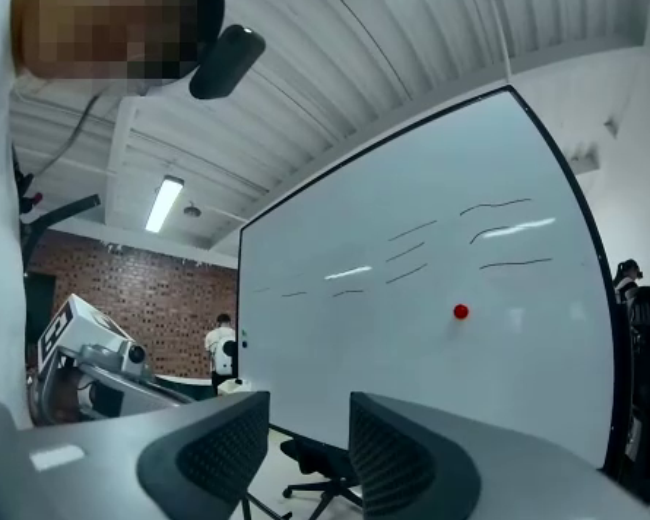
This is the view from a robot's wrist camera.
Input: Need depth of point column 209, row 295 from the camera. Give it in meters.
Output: 3.455 m
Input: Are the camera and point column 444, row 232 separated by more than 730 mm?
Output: no
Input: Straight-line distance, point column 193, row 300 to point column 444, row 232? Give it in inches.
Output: 147.5 in
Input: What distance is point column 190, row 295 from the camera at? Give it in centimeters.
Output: 322.9 cm
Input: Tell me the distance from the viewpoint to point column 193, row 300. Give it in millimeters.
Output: 3236 mm
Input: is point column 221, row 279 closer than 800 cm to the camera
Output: yes
